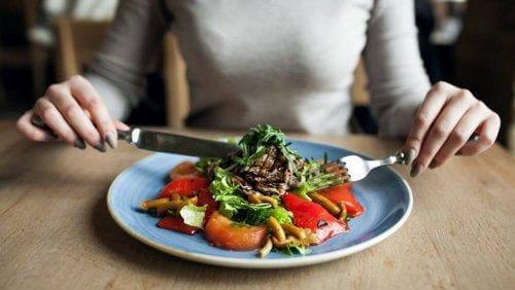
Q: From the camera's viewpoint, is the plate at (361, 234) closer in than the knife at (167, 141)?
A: yes
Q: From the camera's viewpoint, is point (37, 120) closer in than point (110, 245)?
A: no
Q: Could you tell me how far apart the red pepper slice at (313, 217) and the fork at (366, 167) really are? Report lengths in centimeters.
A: 11.5
